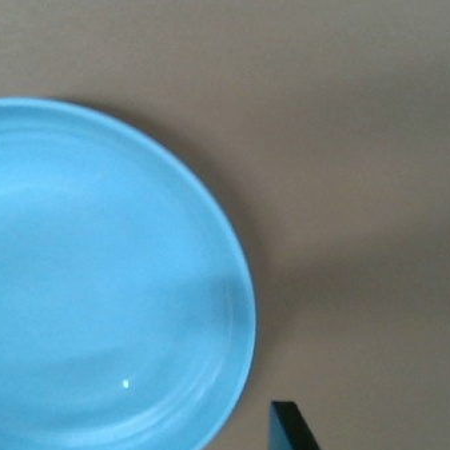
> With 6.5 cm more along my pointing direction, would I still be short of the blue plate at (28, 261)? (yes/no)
yes
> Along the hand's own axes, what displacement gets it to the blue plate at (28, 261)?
2.0 in to the left, 1.3 in up, 3.4 in forward
